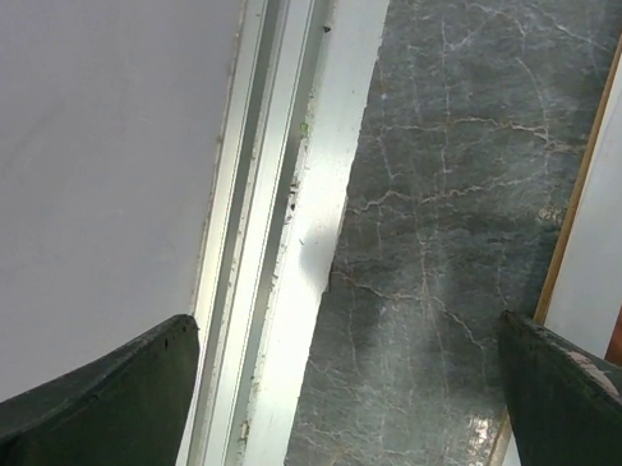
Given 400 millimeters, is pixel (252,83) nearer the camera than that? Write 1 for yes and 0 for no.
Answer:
1
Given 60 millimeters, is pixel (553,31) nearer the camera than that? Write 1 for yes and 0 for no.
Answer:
0
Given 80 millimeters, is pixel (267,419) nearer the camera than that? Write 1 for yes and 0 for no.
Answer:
0
